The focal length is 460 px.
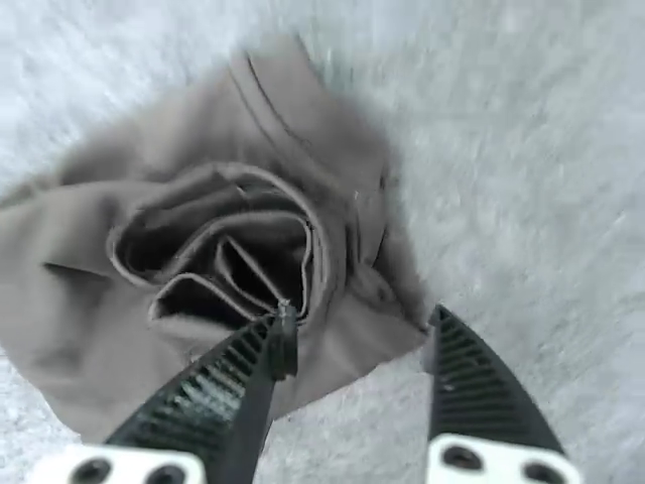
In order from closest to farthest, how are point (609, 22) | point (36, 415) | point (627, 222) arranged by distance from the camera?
point (609, 22)
point (627, 222)
point (36, 415)

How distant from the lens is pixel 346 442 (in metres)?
0.228

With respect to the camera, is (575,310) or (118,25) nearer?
(118,25)

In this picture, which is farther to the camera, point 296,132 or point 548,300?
point 548,300

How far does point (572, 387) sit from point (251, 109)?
0.196m

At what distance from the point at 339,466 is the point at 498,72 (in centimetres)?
19.6

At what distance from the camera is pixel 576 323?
0.211 meters

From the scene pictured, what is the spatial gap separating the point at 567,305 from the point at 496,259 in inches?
1.61

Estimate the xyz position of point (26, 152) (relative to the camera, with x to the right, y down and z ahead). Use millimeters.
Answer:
(-116, -35, 188)

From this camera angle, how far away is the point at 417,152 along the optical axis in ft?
0.618

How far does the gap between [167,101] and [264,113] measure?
0.038 m

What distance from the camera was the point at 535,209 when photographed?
195mm

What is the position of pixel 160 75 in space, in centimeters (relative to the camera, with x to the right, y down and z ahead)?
(-5.9, -6.3, 18.0)

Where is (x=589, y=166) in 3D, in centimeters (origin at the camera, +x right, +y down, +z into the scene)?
(11.4, -2.9, 19.0)

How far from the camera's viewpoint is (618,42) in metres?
0.176

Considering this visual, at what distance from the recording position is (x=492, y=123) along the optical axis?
18.5cm

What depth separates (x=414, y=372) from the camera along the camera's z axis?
218 mm

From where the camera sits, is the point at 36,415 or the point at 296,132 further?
the point at 36,415

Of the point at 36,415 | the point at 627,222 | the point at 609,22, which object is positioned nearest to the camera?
the point at 609,22

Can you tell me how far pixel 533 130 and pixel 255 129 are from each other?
0.112 metres

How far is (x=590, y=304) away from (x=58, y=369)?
22.9 centimetres

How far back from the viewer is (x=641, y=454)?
232 mm

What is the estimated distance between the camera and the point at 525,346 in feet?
0.702
